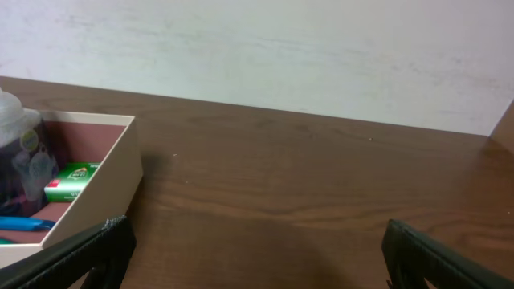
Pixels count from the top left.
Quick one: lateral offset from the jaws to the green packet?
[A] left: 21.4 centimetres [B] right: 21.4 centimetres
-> A
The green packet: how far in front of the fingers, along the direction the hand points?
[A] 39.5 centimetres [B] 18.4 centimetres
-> B
